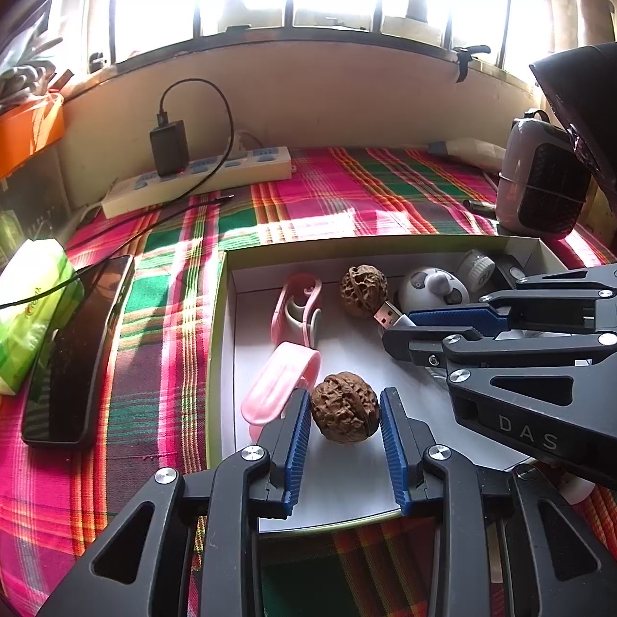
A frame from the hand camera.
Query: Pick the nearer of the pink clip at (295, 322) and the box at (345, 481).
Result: box
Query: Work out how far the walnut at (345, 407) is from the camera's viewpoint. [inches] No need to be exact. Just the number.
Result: 4
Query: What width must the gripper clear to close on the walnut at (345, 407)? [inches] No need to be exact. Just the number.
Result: 1
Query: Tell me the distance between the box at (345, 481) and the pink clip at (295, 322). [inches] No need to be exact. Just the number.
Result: 3
